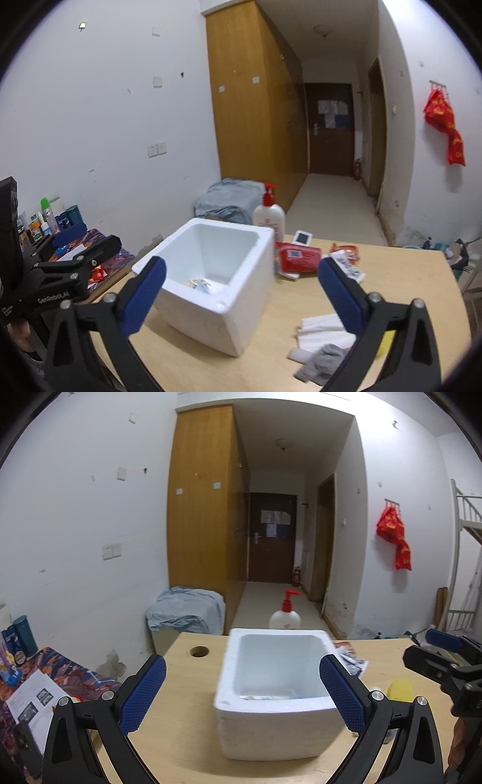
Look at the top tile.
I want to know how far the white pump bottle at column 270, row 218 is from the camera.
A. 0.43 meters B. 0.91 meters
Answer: A.
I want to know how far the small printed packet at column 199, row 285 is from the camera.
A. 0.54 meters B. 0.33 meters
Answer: B.
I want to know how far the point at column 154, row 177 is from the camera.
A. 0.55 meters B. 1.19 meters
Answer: B.
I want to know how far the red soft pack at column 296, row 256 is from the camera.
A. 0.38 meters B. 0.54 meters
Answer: A.
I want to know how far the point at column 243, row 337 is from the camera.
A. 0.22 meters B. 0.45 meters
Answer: A.
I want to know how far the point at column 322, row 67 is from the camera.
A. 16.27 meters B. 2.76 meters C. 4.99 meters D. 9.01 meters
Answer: B.
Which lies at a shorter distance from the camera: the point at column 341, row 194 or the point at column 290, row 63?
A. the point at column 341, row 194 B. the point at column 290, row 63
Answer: B.
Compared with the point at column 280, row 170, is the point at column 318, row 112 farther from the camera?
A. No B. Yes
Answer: B.
